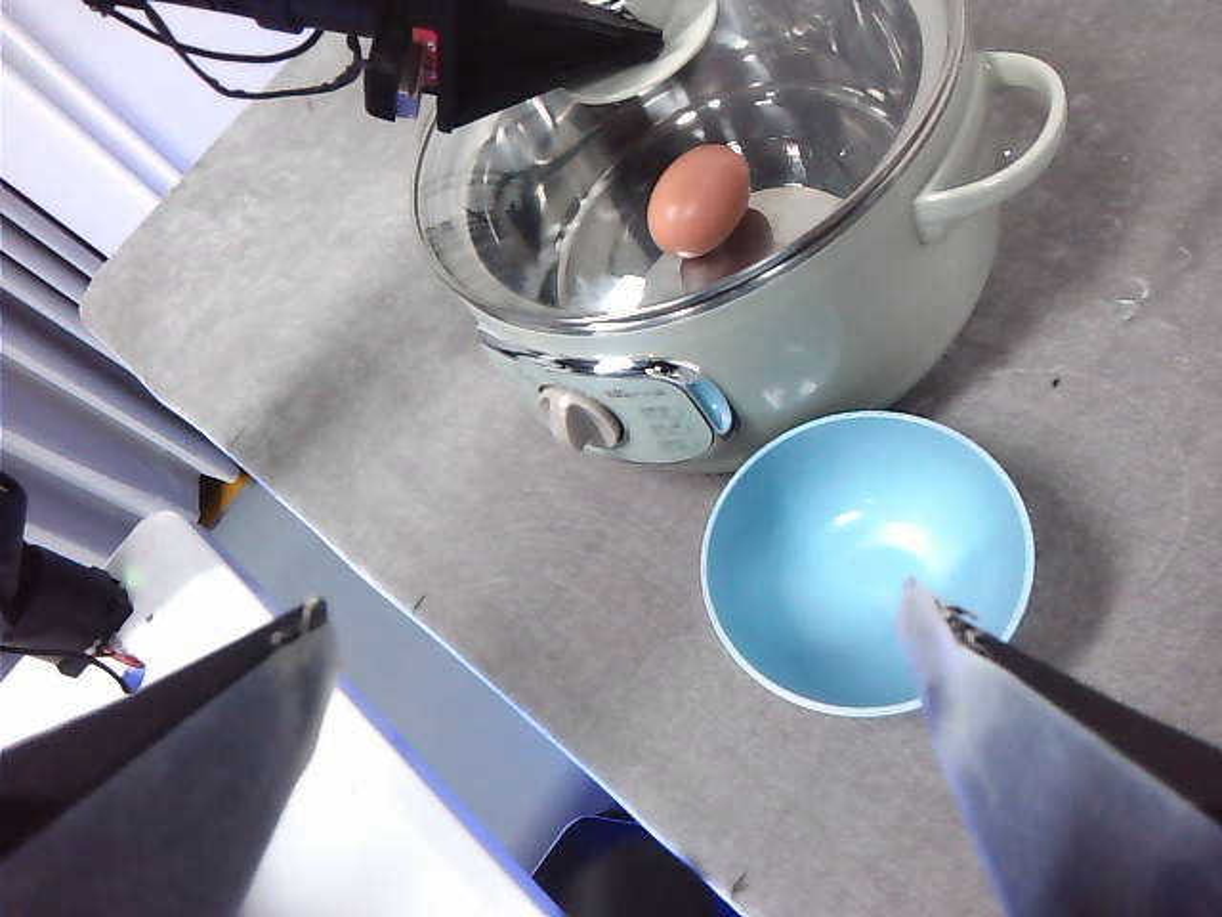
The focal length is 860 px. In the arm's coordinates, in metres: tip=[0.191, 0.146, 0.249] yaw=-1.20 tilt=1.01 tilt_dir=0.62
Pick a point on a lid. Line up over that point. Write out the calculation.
Lid: pixel (554, 172)
Where the gripper would land: (851, 865)
Offset right in the image ≈ -0.089 m
Offset up in the image ≈ 0.306 m
Image right, in the arm's axes = (cos(yaw), sin(yaw)) = (cos(-1.20), sin(-1.20)) = (0.362, -0.932)
Image up, in the arm's axes = (-sin(yaw), cos(yaw)) = (0.932, 0.362)
Move = offset right × image right + offset up × image up = -0.089 × (0.362, -0.932) + 0.306 × (0.932, 0.362) = (0.253, 0.194) m
New position = tip + move = (0.191, 0.146) + (0.253, 0.194) = (0.444, 0.340) m
Length of the move = √(0.253² + 0.194²) = 0.319 m
Already lined up (within 0.02 m)? 0.319 ≥ 0.02, so no
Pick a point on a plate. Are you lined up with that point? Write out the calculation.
Plate: pixel (869, 556)
Where the gripper would land: (851, 865)
Offset right in the image ≈ 0.027 m
Offset up in the image ≈ 0.115 m
Image right, in the arm's axes = (cos(yaw), sin(yaw)) = (cos(-1.20), sin(-1.20)) = (0.362, -0.932)
Image up, in the arm's axes = (-sin(yaw), cos(yaw)) = (0.932, 0.362)
Move = offset right × image right + offset up × image up = 0.027 × (0.362, -0.932) + 0.115 × (0.932, 0.362) = (0.117, 0.016) m
New position = tip + move = (0.191, 0.146) + (0.117, 0.016) = (0.308, 0.162) m
Length of the move = √(0.117² + 0.016²) = 0.118 m
Lined up (within 0.02 m)? 0.118 ≥ 0.02, so no
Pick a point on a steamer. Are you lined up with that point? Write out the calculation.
Steamer: pixel (821, 325)
Where the gripper would land: (851, 865)
Offset right in the image ≈ 0.028 m (measured in the arm's xy plane; from this camera angle, the point appears left of the landing spot)
Offset up in the image ≈ 0.166 m
Image right, in the arm's axes = (cos(yaw), sin(yaw)) = (cos(-1.20), sin(-1.20)) = (0.362, -0.932)
Image up, in the arm's axes = (-sin(yaw), cos(yaw)) = (0.932, 0.362)
Move = offset right × image right + offset up × image up = 0.028 × (0.362, -0.932) + 0.166 × (0.932, 0.362) = (0.165, 0.034) m
New position = tip + move = (0.191, 0.146) + (0.165, 0.034) = (0.356, 0.180) m
Length of the move = √(0.165² + 0.034²) = 0.168 m
Lined up (within 0.02 m)? 0.168 ≥ 0.02, so no
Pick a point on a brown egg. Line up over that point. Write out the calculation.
Brown egg: pixel (697, 197)
Where the gripper would land: (851, 865)
Offset right in the image ≈ -0.017 m
Offset up in the image ≈ 0.262 m
Image right, in the arm's axes = (cos(yaw), sin(yaw)) = (cos(-1.20), sin(-1.20)) = (0.362, -0.932)
Image up, in the arm's axes = (-sin(yaw), cos(yaw)) = (0.932, 0.362)
Move = offset right × image right + offset up × image up = -0.017 × (0.362, -0.932) + 0.262 × (0.932, 0.362) = (0.238, 0.111) m
New position = tip + move = (0.191, 0.146) + (0.238, 0.111) = (0.429, 0.257) m
Length of the move = √(0.238² + 0.111²) = 0.263 m
Already lined up (within 0.02 m)? 0.263 ≥ 0.02, so no
